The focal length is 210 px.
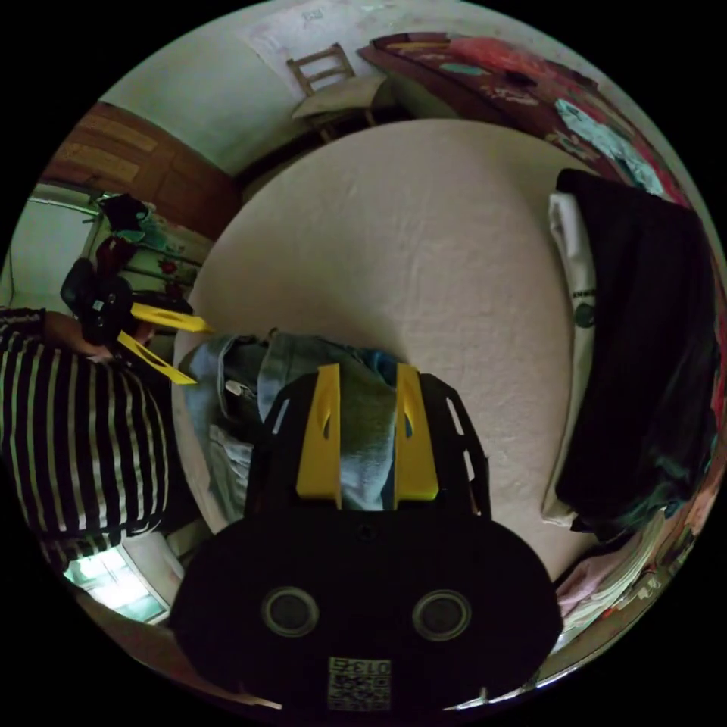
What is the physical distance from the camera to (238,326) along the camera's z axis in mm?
298

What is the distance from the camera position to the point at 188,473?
0.35 meters

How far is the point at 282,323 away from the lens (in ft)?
0.90
